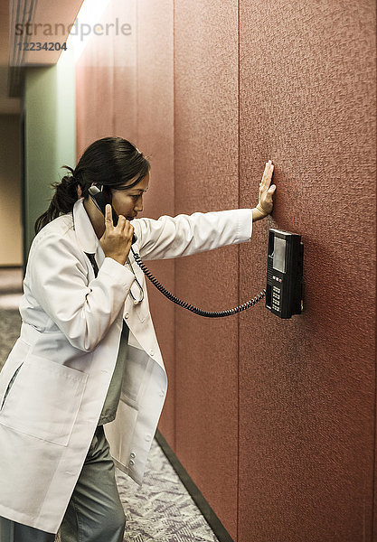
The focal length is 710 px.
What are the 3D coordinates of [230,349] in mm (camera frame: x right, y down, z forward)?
(142, 268, 2430)

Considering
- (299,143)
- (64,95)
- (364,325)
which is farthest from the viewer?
(64,95)

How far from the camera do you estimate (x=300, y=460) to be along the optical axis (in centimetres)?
186

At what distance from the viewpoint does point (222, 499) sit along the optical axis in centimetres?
254

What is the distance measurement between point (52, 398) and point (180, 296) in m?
1.24

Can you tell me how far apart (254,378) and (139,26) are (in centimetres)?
197

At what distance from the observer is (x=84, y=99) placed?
3209 mm

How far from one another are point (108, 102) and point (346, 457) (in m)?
2.39

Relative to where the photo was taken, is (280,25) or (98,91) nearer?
(280,25)

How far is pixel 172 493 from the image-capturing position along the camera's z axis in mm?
2973

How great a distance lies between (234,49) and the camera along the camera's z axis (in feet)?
7.45

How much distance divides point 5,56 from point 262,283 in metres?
1.67

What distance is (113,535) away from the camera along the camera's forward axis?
1912mm

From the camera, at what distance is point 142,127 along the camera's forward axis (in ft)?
11.5

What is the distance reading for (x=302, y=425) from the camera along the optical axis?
6.04 ft

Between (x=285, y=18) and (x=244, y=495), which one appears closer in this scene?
(x=285, y=18)

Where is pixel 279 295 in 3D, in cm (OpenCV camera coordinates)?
(24, 6, 185)

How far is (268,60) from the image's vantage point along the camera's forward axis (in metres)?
1.99

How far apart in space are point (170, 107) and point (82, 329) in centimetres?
160

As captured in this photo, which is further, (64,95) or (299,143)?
(64,95)

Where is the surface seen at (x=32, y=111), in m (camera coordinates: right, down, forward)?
(-0.68, -0.70, 3.11)

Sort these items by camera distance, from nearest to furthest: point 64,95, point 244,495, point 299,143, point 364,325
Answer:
1. point 364,325
2. point 299,143
3. point 244,495
4. point 64,95

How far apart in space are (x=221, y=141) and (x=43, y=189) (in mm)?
1027
